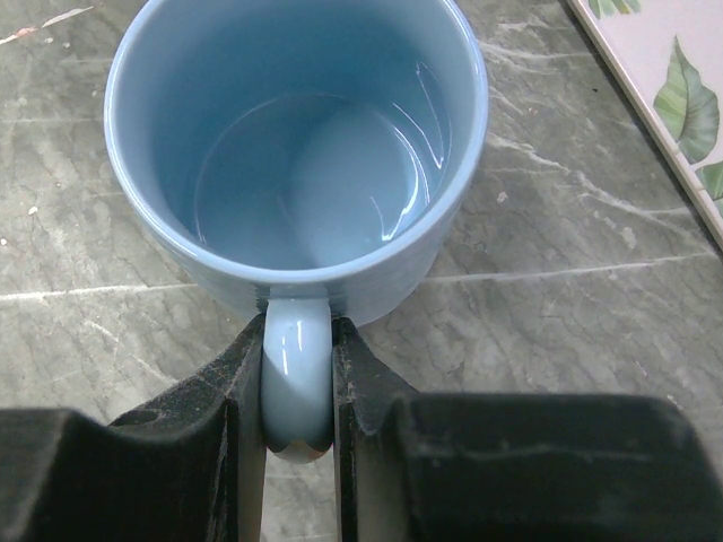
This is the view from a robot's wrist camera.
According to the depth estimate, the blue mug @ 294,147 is 175 millimetres from the camera.
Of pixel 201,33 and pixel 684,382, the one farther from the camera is pixel 684,382.
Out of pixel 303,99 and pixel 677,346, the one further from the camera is pixel 677,346.
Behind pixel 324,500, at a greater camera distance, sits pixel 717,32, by 40 millimetres.
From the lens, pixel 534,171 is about 214 millimetres away.
